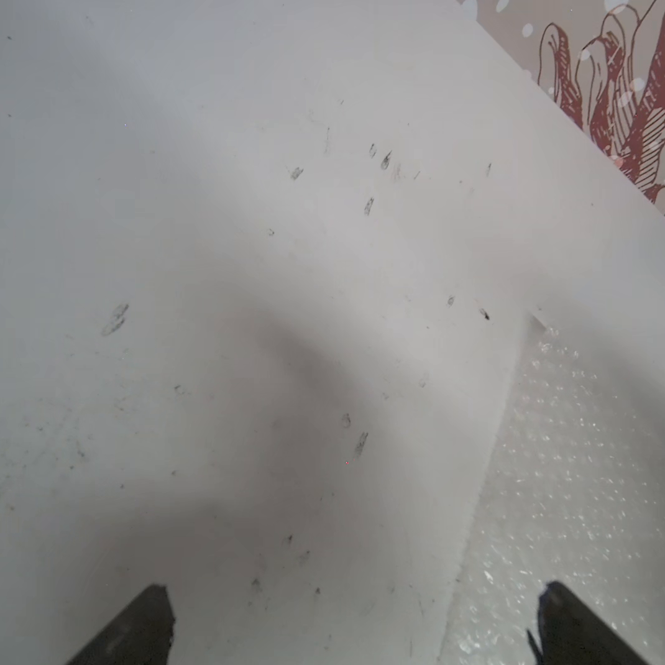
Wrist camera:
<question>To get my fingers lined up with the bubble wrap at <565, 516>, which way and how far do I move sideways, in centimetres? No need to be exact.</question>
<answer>11 centimetres right.</answer>
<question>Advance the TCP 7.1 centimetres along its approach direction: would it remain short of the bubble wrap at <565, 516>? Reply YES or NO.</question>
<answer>YES.</answer>
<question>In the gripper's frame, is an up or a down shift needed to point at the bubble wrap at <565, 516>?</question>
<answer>Down.</answer>
